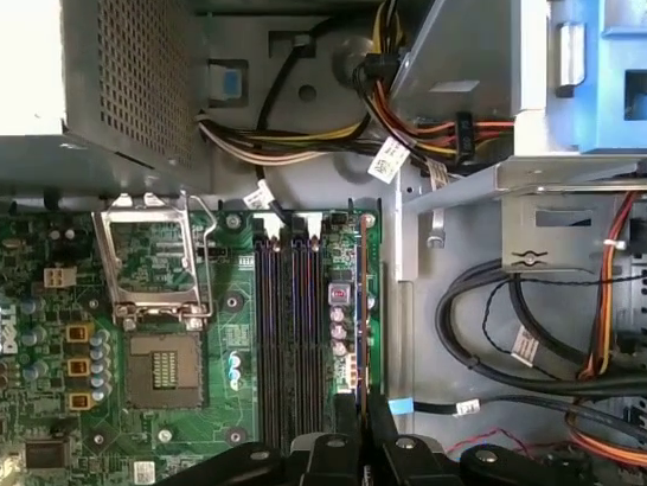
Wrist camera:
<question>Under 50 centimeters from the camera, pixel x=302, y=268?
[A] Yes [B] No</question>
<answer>[A] Yes</answer>
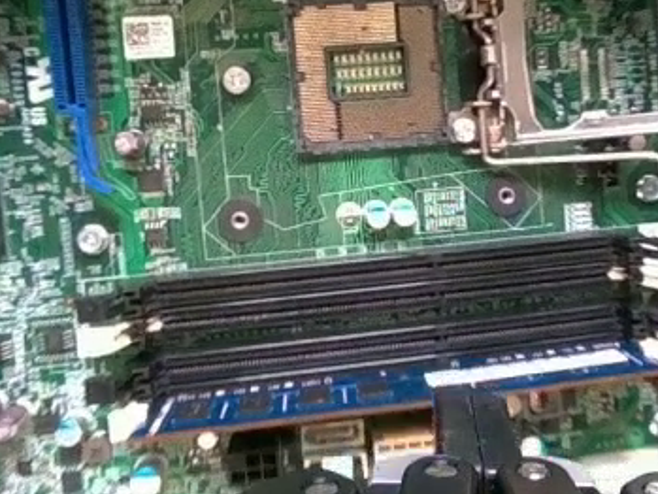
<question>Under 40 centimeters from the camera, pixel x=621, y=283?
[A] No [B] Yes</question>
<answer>[B] Yes</answer>
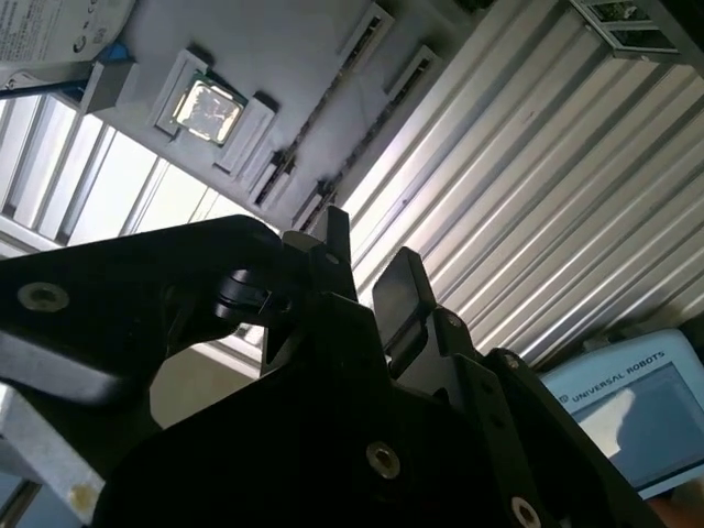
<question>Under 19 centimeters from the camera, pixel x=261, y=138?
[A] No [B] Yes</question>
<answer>[A] No</answer>
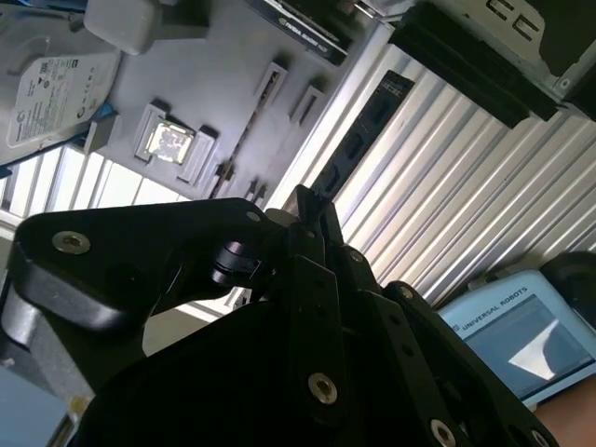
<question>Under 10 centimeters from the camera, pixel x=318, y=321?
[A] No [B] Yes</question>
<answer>[B] Yes</answer>
